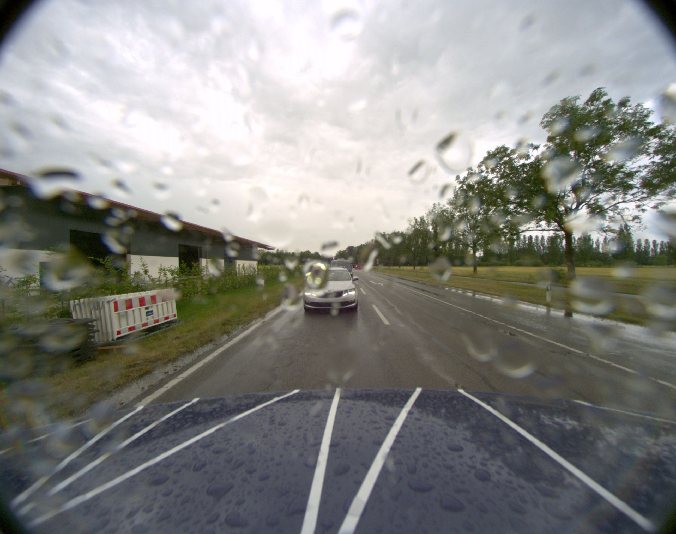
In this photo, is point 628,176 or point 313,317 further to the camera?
point 628,176

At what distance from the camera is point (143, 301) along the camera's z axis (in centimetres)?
649

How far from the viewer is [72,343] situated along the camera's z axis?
14.4 ft

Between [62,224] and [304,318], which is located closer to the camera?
[304,318]

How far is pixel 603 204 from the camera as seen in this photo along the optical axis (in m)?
17.5

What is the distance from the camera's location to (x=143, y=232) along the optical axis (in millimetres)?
28560

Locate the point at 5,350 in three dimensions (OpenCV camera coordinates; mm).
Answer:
(-5650, 1369, 4015)

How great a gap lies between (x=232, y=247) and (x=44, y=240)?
1308 inches

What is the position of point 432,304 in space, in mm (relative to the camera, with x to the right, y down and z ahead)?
(3105, 1171, 7908)

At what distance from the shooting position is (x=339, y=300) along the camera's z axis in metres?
7.32

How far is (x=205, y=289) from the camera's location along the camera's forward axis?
1259 cm

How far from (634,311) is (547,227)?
15.1 meters

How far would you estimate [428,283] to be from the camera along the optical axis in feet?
53.8

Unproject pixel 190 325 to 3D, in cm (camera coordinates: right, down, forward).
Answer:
(-490, 183, 781)

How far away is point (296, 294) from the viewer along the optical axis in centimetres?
1270

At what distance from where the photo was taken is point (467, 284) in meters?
15.9

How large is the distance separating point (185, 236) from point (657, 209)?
4982cm

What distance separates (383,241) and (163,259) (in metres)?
58.9

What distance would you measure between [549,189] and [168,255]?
4152cm

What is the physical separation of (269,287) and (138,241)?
19792 millimetres

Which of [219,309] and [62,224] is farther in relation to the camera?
[62,224]

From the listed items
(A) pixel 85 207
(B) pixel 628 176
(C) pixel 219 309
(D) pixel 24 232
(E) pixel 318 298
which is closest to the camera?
(E) pixel 318 298

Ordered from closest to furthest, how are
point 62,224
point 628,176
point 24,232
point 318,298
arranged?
point 318,298 → point 628,176 → point 24,232 → point 62,224
